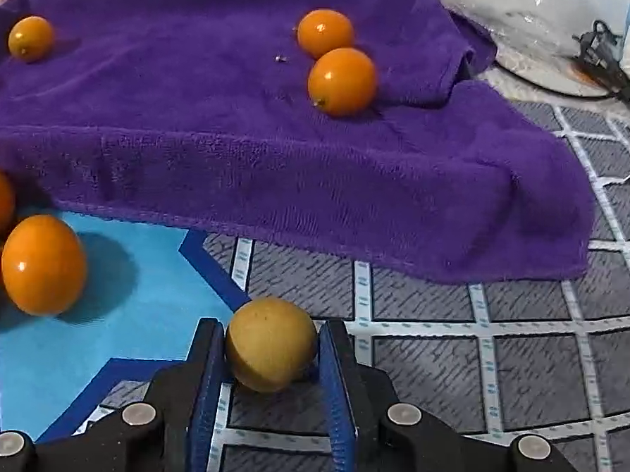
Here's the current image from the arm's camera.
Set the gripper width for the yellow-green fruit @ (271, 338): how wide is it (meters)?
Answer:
0.023 m
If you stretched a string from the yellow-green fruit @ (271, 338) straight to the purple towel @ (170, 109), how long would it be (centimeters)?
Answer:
14.0 cm
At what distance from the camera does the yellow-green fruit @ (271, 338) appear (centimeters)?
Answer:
10.6 cm
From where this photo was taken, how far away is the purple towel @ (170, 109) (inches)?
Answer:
8.1 in
